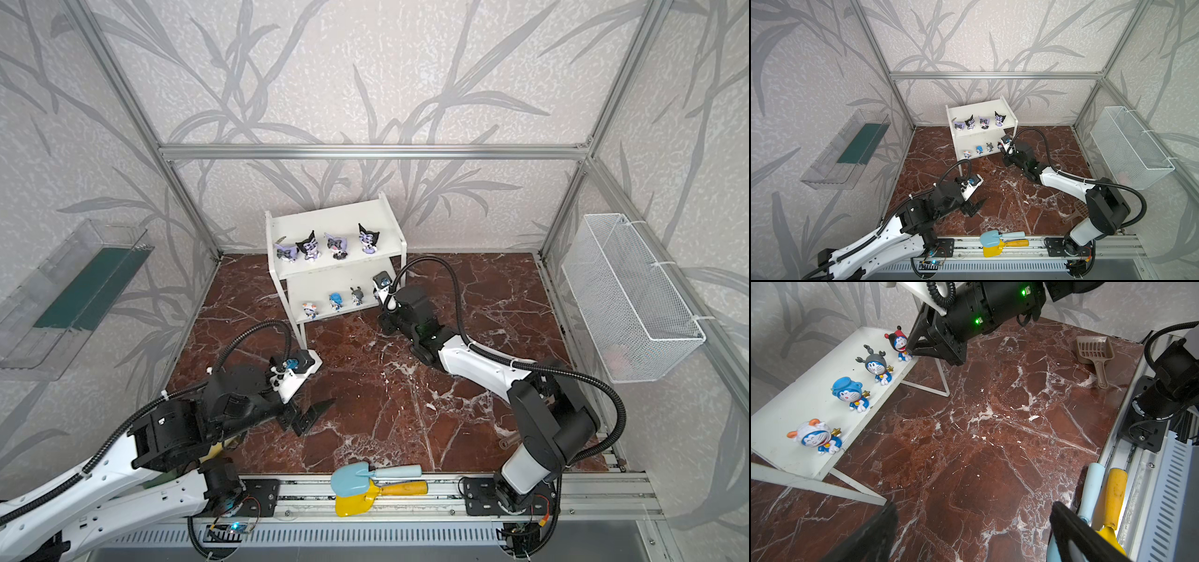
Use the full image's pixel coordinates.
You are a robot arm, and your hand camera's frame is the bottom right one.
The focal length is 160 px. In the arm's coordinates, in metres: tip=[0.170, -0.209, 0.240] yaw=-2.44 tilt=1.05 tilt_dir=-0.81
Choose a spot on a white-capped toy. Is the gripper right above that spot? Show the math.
White-capped toy: at (816, 437)
Spot straight below the gripper: (986, 526)
Error right in the image: about -0.188 m
Error up in the image: about 0.079 m
Image right, in the arm's axes = (cos(yaw), sin(yaw)) = (cos(-2.44), sin(-2.44)) = (-0.764, -0.645)
Image up, in the arm's axes = (-sin(yaw), cos(yaw)) = (0.645, -0.764)
Move = error right * image right + error up * image up = -0.188 * (-0.764, -0.645) + 0.079 * (0.645, -0.764) = (0.195, 0.061) m
Goal = tip + move = (0.170, -0.209) + (0.195, 0.061) = (0.365, -0.148) m
Distance to move = sqrt(0.195^2 + 0.061^2) = 0.204 m
Lined up (within 0.02 m)? 0.204 >= 0.02, so no
